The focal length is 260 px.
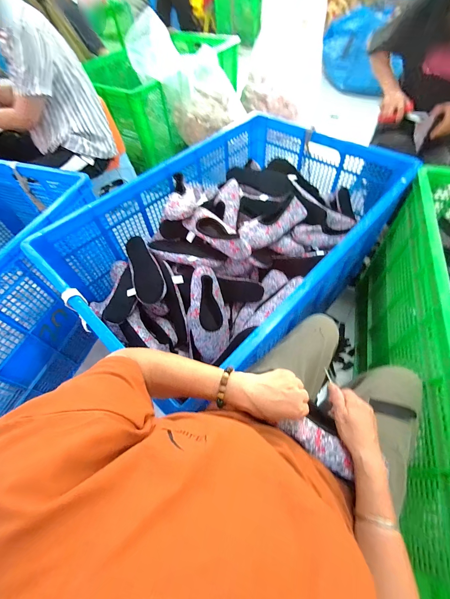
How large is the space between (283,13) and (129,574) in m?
2.39

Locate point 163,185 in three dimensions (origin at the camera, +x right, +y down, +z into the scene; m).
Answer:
(-0.216, -0.398, 0.913)

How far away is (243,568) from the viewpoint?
0.18 m

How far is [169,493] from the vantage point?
7.48 inches

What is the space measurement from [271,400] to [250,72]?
2.27 m

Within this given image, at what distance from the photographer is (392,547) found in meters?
0.31

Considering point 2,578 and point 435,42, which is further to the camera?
point 435,42

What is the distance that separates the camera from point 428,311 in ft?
1.92

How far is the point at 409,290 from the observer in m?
0.69

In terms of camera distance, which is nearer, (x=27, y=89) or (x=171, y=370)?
(x=171, y=370)

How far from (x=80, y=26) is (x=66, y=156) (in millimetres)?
1034

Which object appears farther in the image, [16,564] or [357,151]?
[357,151]

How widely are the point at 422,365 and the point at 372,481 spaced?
332 mm

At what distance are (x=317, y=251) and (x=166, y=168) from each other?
57.8 centimetres

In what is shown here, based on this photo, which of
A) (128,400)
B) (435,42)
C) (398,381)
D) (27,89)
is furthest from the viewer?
(27,89)

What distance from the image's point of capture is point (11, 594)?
11.9 centimetres

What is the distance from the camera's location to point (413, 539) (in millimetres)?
460

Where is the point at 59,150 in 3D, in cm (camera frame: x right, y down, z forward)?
(-79.7, -71.4, 125.9)

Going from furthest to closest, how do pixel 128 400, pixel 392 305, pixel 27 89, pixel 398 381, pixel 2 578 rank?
1. pixel 27 89
2. pixel 392 305
3. pixel 398 381
4. pixel 128 400
5. pixel 2 578

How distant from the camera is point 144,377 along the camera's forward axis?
37.1 centimetres

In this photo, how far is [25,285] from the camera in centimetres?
77.1

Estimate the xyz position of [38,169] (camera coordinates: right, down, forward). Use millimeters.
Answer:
(-687, -478, 960)

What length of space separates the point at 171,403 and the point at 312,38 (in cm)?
231.3
